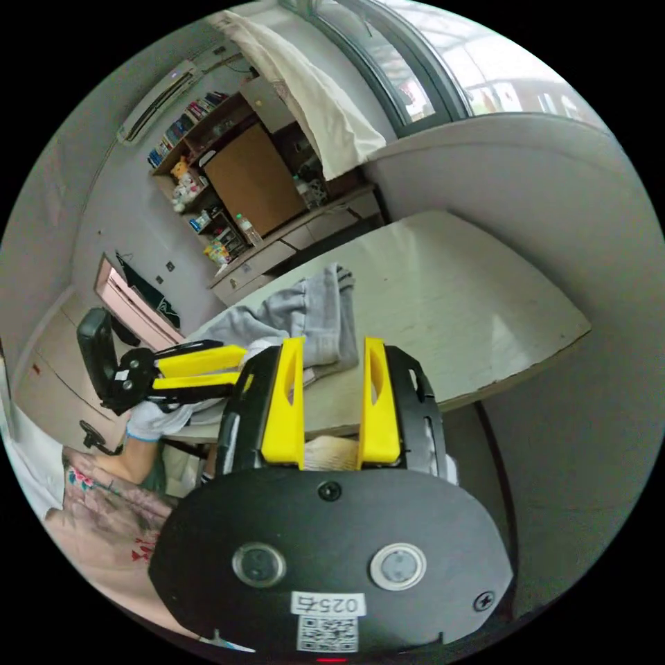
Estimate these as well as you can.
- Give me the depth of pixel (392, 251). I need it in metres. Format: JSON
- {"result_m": 0.334}
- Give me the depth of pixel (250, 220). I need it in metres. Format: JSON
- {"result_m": 1.163}
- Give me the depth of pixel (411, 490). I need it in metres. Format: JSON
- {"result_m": 0.043}
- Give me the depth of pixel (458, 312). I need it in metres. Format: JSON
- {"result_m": 0.189}
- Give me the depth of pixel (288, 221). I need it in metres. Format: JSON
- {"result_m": 1.206}
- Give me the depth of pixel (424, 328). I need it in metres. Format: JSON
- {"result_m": 0.200}
